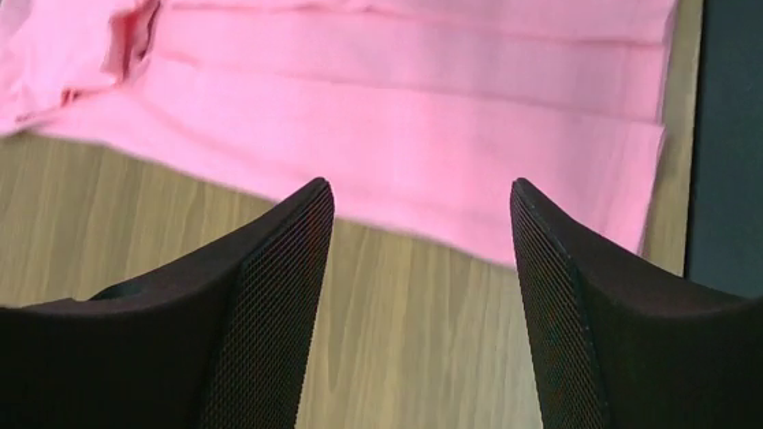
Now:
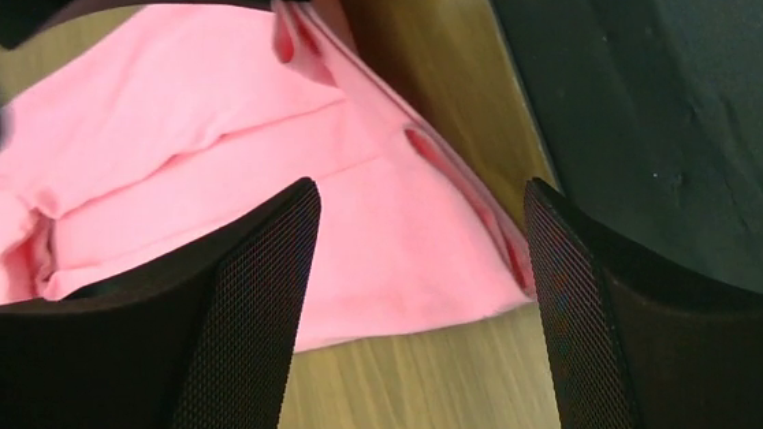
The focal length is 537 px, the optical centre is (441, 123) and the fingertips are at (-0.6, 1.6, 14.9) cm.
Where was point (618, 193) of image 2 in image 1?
[741, 227]
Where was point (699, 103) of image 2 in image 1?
out of view
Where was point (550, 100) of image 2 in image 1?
[716, 125]
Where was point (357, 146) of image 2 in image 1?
[507, 83]
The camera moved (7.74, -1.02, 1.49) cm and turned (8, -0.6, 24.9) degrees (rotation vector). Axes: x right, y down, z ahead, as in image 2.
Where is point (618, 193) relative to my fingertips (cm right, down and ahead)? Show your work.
In image 1: (741, 227)
Lens distortion: small
Without the rotation = (741, 227) rotated by (-8, 0.6, -24.9) degrees = (787, 162)
Disparity in x = 787 − 618 = 169 px
Pixels from centre = 787 − 441 = 346 px
Depth = (focal length × move right − pixels from centre × move ahead) / disparity = (537 × 7.74 − 346 × 1.49) / 169 = (4156.38 − 515.54) / 169 = 3640.84 / 169 = 21.5 cm
Right of the camera = (x − centre x) × depth / focal length = (618 − 441) × 21.5 / 537 = 7.1 cm
Down from the camera = (y − centre y) × depth / focal length = (193 − 123) × 21.5 / 537 = 2.8 cm
Offset = (right, down, depth) − fingertips = (7.1, 2.8, 21.5) − (-0.6, 1.6, 14.9) = (7.7, 1.2, 6.6) cm
Is that point where the fingertips would close? no
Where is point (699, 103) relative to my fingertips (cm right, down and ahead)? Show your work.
In image 1: out of view, so can't triangulate
Depth ≈ 19.8 cm
Right of the camera = (x − centre x) × depth / focal length = (699 − 441) × 19.8 / 537 = 9.5 cm
Down from the camera = (y − centre y) × depth / focal length = (103 − 123) × 19.8 / 537 = -0.7 cm
Offset = (right, down, depth) − fingertips = (9.5, -0.7, 19.8) − (-0.6, 1.6, 14.9) = (10.1, -2.3, 4.9) cm
Is that point where the fingertips would close? no
